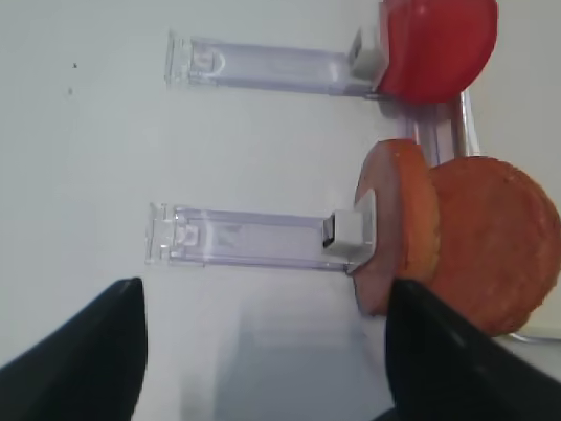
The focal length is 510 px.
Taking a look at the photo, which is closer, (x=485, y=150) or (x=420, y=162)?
(x=420, y=162)

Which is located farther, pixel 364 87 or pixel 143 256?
pixel 364 87

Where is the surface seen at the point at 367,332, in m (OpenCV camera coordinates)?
(0.052, 0.073, 0.317)

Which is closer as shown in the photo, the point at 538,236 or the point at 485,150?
the point at 538,236

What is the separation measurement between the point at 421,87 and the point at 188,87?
15.4 centimetres

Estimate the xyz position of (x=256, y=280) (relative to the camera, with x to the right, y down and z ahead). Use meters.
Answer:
(-0.014, 0.042, 0.316)

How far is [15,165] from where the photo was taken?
317mm

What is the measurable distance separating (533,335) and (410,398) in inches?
10.09

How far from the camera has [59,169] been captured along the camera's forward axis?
0.320 metres

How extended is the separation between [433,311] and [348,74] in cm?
28.6

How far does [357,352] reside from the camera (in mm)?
313

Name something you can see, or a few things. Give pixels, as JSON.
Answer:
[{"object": "narrow clear holder", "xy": [242, 238]}]

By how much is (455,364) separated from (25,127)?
1.042 ft

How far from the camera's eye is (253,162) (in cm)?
33.7

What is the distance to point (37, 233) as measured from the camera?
1.009 ft

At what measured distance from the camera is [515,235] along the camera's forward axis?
262 millimetres

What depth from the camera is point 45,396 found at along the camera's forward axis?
0.236ft

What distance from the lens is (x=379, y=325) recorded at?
1.049ft
